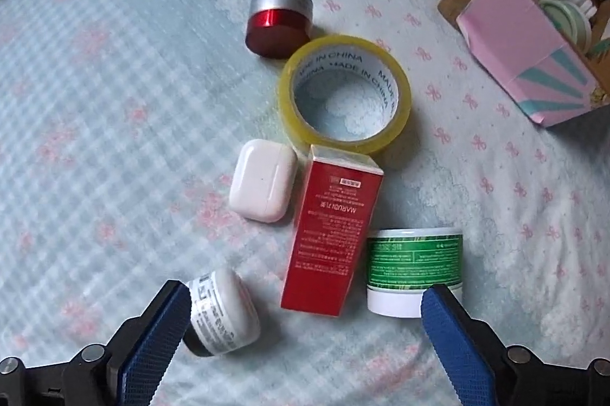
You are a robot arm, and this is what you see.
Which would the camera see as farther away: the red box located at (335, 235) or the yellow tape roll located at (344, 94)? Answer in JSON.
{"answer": "yellow tape roll"}
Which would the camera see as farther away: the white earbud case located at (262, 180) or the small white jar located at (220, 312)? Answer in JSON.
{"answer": "white earbud case"}
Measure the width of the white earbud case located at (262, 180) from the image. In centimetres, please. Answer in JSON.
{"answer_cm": 4.5}
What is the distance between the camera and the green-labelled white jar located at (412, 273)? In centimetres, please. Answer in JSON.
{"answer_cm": 20.3}
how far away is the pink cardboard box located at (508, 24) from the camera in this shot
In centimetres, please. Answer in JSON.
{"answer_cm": 20.8}
